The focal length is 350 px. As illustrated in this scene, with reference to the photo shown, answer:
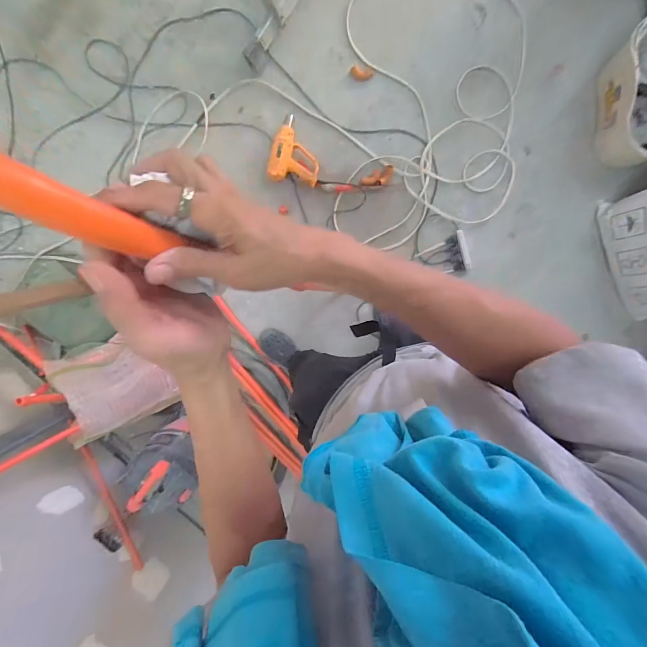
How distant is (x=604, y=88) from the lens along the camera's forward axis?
1.343 meters

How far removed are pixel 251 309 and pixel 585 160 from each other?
4.921ft

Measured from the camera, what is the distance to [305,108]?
1422mm

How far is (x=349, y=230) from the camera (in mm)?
1450

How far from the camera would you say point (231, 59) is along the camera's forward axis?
4.581 ft

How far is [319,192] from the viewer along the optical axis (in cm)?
142.0

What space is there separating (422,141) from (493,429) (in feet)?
4.625

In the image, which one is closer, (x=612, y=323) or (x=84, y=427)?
(x=84, y=427)

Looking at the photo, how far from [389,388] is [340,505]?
0.255 metres

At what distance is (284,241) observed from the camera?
0.828ft

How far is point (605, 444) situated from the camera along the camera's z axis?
218 mm

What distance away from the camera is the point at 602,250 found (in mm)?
1414

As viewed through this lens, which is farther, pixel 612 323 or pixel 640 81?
pixel 612 323

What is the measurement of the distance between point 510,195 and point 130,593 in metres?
2.080

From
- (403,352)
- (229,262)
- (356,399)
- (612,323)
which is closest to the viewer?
(229,262)

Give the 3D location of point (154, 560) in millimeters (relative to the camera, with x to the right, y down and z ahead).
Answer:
(-651, 913, 1345)

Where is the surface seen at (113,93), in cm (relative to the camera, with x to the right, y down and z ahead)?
(-88.4, -96.8, 147.1)

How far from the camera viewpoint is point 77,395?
4.045 ft

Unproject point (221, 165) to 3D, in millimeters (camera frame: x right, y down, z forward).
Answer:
(-432, -671, 1483)

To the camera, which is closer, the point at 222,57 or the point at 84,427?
the point at 84,427

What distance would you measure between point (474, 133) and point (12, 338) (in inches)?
77.64

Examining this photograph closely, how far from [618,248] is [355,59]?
125.7 cm

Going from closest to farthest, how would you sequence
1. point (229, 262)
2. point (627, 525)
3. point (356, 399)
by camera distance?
point (627, 525) < point (229, 262) < point (356, 399)
